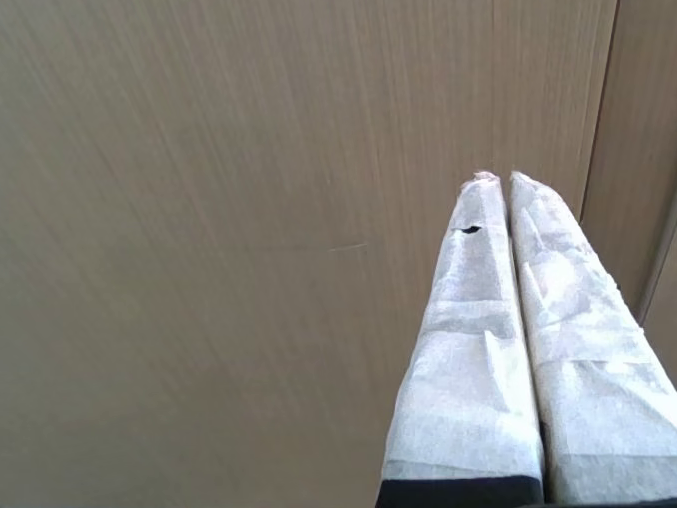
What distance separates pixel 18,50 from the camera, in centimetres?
31.0 cm
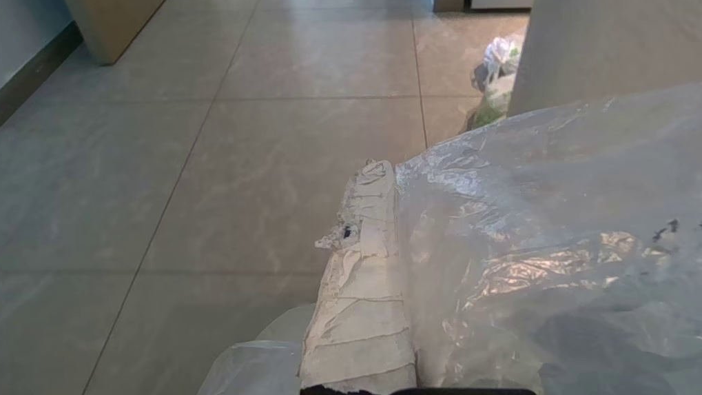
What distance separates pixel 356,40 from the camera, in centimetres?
156.5 cm
